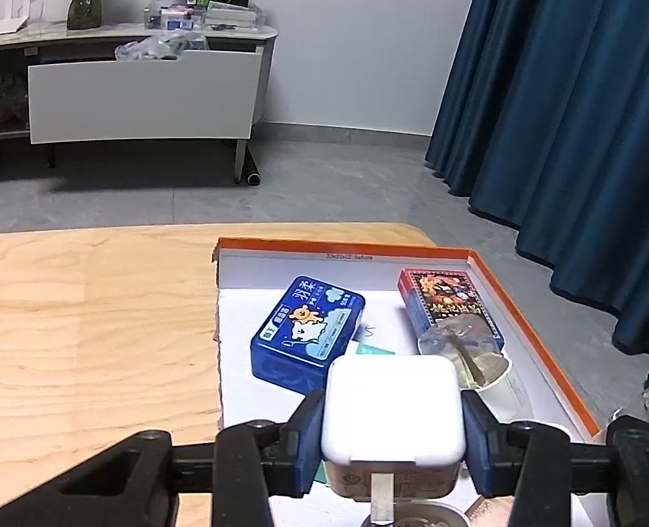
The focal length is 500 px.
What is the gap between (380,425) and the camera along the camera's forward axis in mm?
125

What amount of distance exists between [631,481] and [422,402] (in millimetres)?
68

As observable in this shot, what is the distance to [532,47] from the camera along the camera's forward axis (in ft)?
4.067

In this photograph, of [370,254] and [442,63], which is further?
[442,63]

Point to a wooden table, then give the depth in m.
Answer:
[39,338], 0.322 m

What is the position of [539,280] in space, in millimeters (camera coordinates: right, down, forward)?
(590, 44, 1270)

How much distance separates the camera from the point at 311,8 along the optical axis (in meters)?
1.508

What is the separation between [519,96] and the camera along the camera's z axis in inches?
51.92

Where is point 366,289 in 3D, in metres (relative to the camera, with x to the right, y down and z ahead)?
(0.036, 0.022, 0.422)

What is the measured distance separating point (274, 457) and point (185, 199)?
1.293 meters

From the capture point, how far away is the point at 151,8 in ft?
4.022

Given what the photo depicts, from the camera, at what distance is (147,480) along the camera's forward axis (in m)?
0.079

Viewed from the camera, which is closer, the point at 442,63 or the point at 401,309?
the point at 401,309

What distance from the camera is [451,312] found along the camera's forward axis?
1.139ft

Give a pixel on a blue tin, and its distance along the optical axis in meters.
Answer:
(307, 330), 0.328 meters

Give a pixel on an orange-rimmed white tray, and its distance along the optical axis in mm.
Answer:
(528,336), 356 mm

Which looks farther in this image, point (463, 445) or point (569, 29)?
point (569, 29)

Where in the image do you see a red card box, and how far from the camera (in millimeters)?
(448, 299), 360 millimeters

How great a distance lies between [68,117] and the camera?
1.069 m

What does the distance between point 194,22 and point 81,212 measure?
1.935ft

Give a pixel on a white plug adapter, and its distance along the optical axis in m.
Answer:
(391, 411), 0.129 m

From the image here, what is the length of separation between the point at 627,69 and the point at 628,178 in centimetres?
28.9
